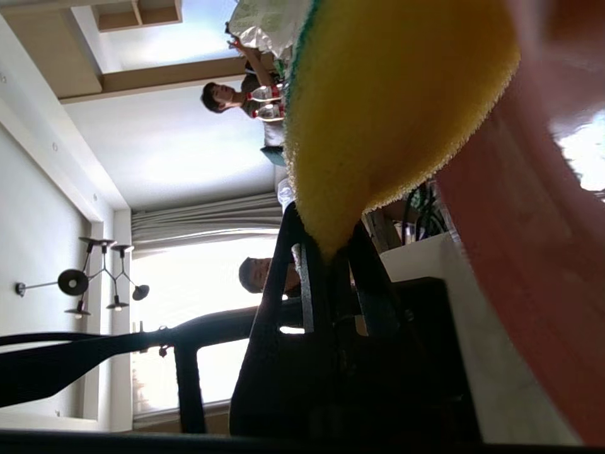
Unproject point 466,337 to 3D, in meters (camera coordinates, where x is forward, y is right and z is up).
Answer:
(0.201, 0.080, -0.054)

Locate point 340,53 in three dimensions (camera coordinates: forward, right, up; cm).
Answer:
(8.6, 0.8, 3.7)

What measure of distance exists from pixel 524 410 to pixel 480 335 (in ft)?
0.15

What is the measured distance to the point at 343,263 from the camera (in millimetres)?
109

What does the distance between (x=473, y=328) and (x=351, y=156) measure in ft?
0.48

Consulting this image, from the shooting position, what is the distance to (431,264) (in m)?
0.21

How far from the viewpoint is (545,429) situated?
8.24 inches

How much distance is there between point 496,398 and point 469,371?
2.0cm

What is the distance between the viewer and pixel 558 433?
8.40 inches

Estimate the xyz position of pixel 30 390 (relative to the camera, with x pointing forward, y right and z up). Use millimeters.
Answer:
(159, -112, -67)

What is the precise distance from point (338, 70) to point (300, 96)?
0.035ft

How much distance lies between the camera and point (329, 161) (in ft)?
0.32

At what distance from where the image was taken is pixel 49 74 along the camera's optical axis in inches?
129.62

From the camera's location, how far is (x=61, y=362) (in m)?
0.17

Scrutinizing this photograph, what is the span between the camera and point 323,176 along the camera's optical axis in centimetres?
9.8

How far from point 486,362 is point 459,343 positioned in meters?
0.02

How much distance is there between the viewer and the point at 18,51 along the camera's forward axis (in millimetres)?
3022
